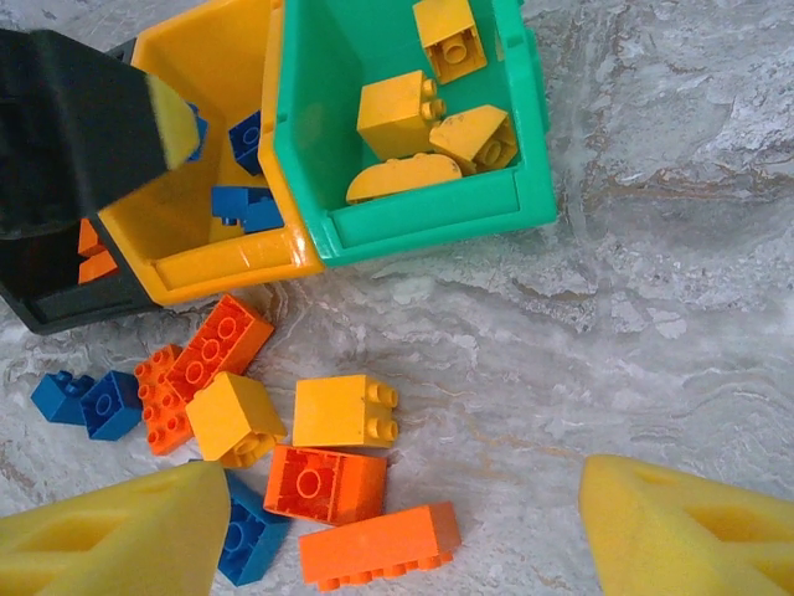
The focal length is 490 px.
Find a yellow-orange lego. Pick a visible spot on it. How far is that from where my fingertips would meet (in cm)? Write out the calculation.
Where the fingertips would meet: at (404, 482), depth ≈ 9.3 cm
Yellow-orange lego: at (340, 410), depth ≈ 22.5 cm
Ahead = object depth - fingertip depth = 22.5 - 9.3 = 13.2 cm
Right of the fingertips ≈ -2.8 cm
Down from the fingertips ≈ 1.7 cm
Total distance = √(ahead² + right² + down²) = √(13.2² + (-2.8)² + 1.7²) = 13.6 cm
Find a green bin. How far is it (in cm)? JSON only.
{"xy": [343, 44], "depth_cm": 31.0}
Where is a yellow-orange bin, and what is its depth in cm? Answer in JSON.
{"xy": [216, 52], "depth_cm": 32.7}
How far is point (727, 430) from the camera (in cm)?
19.0
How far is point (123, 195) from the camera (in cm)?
17.3
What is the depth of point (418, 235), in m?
0.236
